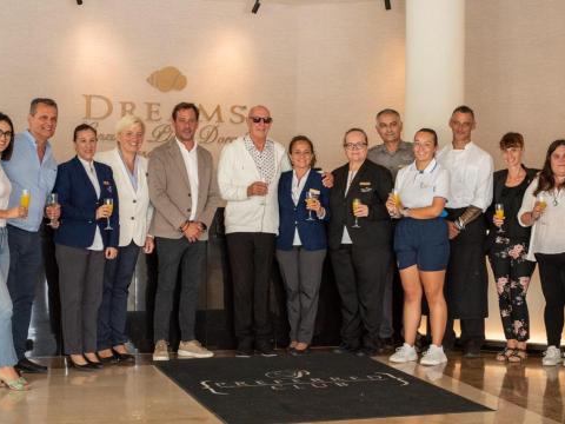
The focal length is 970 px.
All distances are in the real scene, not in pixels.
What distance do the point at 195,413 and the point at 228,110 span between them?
558cm

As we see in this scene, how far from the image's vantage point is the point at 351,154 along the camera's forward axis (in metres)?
7.16

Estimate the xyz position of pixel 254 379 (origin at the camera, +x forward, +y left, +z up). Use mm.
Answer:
(6121, 175, -1061)

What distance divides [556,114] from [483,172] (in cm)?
269

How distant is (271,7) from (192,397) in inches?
230

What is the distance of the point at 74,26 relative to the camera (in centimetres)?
1002

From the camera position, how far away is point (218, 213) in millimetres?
7514

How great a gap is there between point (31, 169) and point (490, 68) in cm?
519

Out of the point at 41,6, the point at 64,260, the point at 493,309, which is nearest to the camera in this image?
the point at 64,260

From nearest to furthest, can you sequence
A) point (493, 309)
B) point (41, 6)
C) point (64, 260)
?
1. point (64, 260)
2. point (493, 309)
3. point (41, 6)

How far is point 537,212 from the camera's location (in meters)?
6.80

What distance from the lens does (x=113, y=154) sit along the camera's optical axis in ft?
22.4

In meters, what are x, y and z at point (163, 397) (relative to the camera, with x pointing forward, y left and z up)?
(5.62, 0.69, -1.07)

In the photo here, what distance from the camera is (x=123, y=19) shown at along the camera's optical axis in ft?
33.3

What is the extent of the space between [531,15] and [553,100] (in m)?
0.88

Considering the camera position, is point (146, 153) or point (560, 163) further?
point (146, 153)

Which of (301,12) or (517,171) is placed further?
(301,12)

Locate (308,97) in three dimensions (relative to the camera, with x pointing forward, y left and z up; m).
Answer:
(10.36, -0.28, 1.23)

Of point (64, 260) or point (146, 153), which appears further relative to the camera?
point (146, 153)

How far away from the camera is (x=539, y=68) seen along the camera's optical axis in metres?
9.49

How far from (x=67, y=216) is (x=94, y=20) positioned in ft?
13.9

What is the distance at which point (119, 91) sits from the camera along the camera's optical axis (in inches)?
399

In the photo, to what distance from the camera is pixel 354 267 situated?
728 cm
